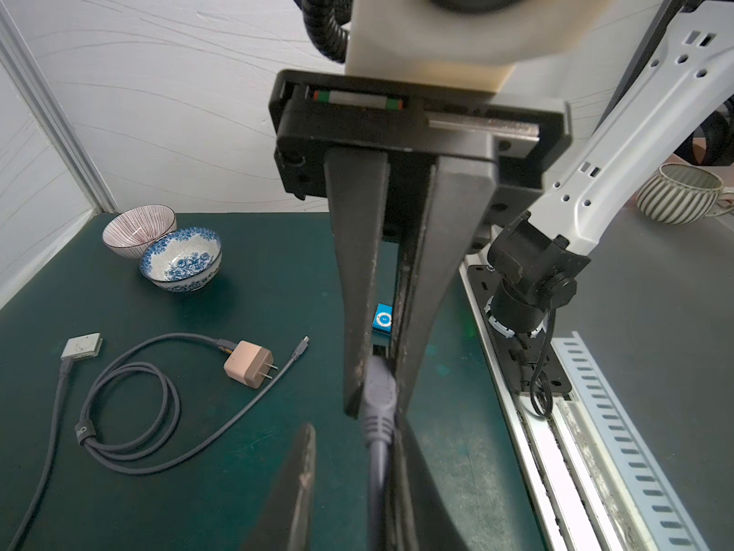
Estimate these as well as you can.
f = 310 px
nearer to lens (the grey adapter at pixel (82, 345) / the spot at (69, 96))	the grey adapter at pixel (82, 345)
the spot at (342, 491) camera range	0.306 meters
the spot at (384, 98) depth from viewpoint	0.097 meters
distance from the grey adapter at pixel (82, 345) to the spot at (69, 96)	0.440 meters
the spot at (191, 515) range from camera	0.284 meters
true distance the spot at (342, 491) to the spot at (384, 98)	0.327 meters
